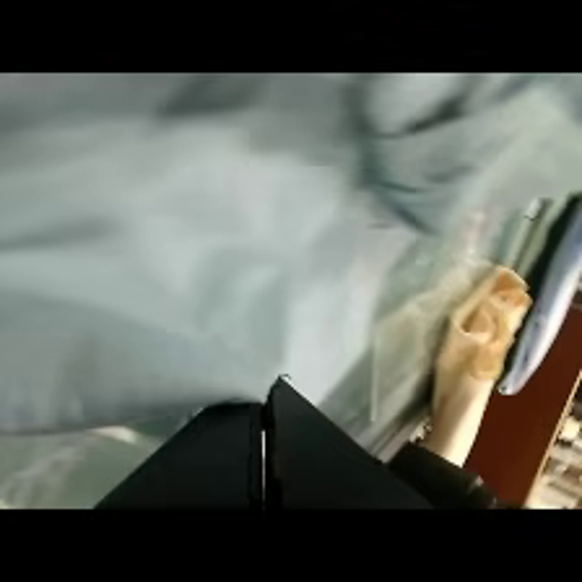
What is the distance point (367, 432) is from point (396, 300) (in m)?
0.144

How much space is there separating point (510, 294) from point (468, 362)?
0.274 ft

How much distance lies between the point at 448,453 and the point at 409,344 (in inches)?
7.43

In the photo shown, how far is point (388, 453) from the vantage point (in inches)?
21.74

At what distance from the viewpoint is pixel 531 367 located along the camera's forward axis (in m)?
0.771

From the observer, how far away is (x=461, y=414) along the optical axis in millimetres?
612

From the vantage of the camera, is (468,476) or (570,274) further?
(570,274)

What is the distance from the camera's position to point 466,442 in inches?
25.69

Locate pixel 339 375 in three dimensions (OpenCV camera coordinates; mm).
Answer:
(44, 48, 403)

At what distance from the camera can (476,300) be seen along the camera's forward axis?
0.585 meters

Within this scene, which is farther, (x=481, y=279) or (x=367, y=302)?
(x=481, y=279)

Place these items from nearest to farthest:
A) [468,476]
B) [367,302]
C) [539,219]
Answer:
[367,302] < [468,476] < [539,219]

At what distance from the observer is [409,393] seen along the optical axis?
58.3cm

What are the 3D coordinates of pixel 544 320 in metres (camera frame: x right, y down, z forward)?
(0.320, 0.023, 0.730)

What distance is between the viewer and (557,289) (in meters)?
0.728

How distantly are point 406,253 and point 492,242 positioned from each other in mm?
206

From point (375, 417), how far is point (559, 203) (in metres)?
0.371

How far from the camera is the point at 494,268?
0.621 meters

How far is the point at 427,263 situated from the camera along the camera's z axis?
0.447 metres

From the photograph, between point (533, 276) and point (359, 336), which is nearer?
point (359, 336)

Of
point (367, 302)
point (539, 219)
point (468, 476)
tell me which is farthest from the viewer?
point (539, 219)

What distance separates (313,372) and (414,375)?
0.743 ft

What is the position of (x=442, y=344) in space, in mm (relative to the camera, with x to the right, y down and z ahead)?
(162, 41, 586)
